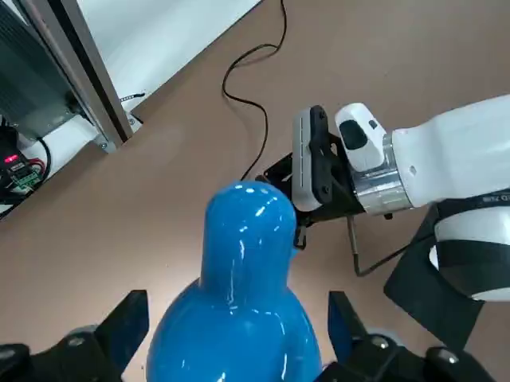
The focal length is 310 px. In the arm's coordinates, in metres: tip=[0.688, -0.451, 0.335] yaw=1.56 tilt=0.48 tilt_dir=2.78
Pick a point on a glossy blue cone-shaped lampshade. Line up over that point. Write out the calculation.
Glossy blue cone-shaped lampshade: at (239, 319)
Spot straight below the gripper: (237, 295)
Gap right in the picture ≈ 0.002 m
Gap up in the picture ≈ -0.012 m
Picture right, in the arm's axes = (cos(yaw), sin(yaw)) = (cos(1.56), sin(1.56)) = (0.011, 1.000)
Picture up, in the arm's axes = (-sin(yaw), cos(yaw)) = (-1.000, 0.011)
Move = gap right × picture right + gap up × picture up = 0.002 × (0.011, 1.000) + (-0.012) × (-1.000, 0.011) = (0.012, 0.002) m
New position = tip + move = (0.688, -0.451) + (0.012, 0.002) = (0.700, -0.449) m
Length of the move = √(0.012² + 0.002²) = 0.012 m
Lined up before moving (within 0.02 m)? 0.012 < 0.02, so yes
